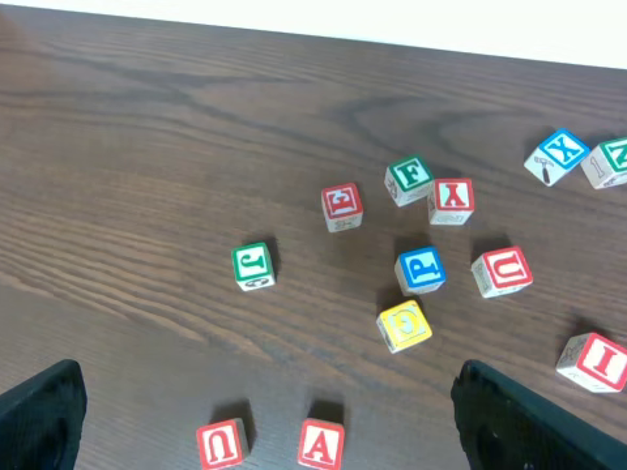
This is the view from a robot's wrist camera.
Relative to where the hand is now, is the block at (x=594, y=360) left or right?
right
Along the gripper's pointing direction, would the yellow-topped cube at (x=402, y=325) lie beyond a 8 cm advance?
Yes.
Which direction, left or right, aligns the end effector with the yellow-topped cube at (x=402, y=325)?
right
Guess how far the block at (x=594, y=360) is from the lens. (in centimetres) Number only.
29.6
